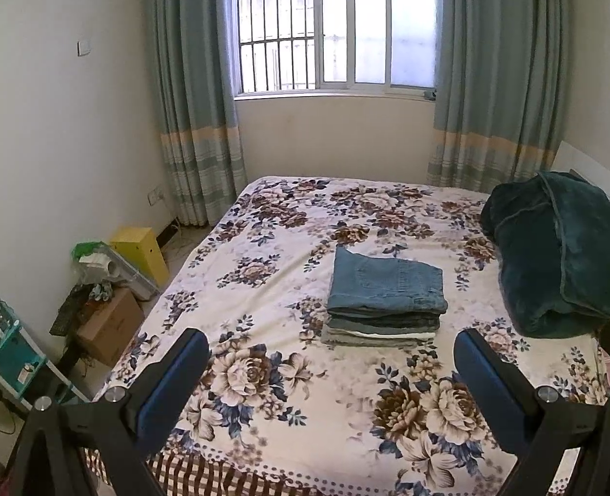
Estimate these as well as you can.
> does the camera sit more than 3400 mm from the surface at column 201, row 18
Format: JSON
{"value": false}
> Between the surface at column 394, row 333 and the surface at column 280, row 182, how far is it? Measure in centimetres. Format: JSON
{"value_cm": 120.1}
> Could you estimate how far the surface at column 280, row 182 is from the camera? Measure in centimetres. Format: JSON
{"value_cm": 171.3}
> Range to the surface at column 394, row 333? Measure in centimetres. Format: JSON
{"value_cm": 75.1}
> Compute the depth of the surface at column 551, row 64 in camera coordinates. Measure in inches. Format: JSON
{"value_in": 40.6}
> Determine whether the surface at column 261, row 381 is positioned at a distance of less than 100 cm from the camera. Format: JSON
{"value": true}
